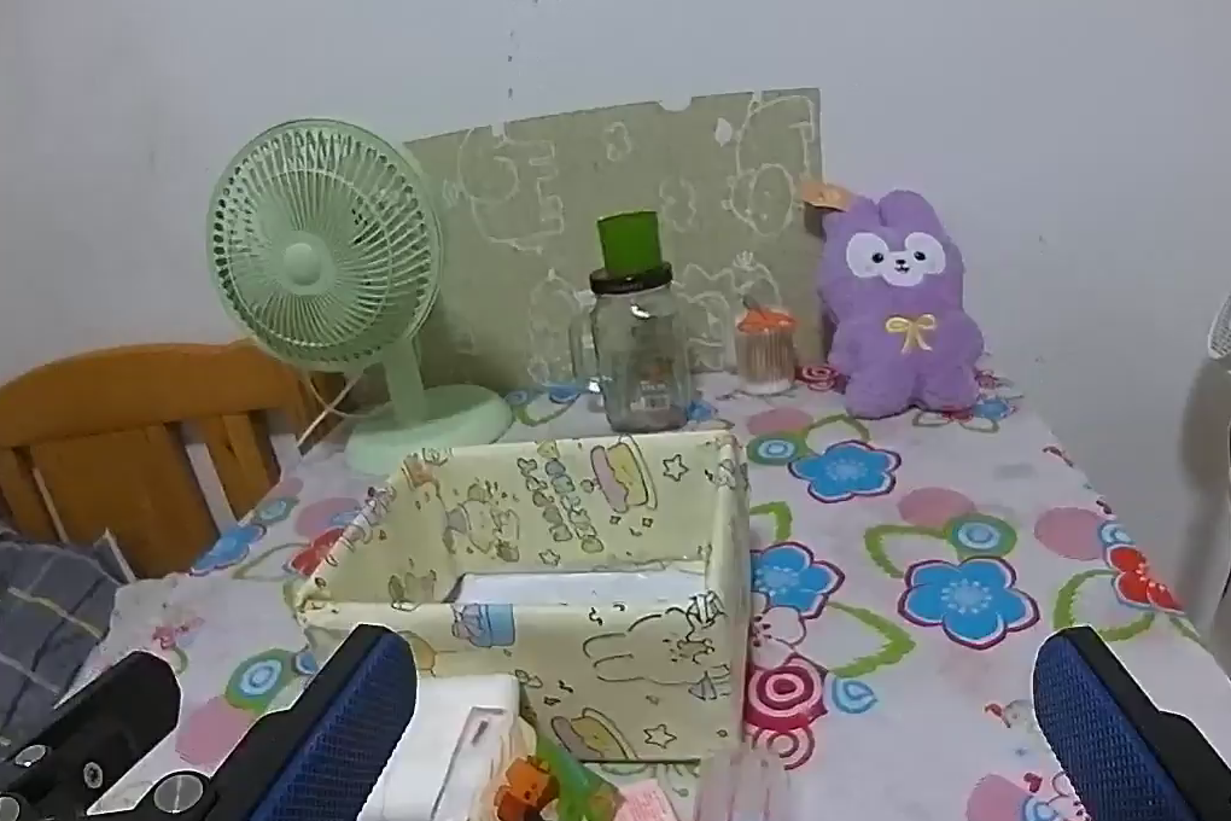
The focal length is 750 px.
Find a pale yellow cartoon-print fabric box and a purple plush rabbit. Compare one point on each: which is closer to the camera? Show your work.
Pale yellow cartoon-print fabric box: pixel (560, 657), depth ≈ 28.4 cm
Purple plush rabbit: pixel (899, 307), depth ≈ 62.2 cm
Compare the depths: 28.4 < 62.2
Closer to the camera: pale yellow cartoon-print fabric box
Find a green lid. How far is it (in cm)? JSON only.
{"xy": [630, 244], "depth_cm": 60.2}
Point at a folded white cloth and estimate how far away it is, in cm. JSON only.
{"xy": [445, 758], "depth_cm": 25.5}
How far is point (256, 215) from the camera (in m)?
0.489
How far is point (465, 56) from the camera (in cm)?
65.0
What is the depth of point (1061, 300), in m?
0.745
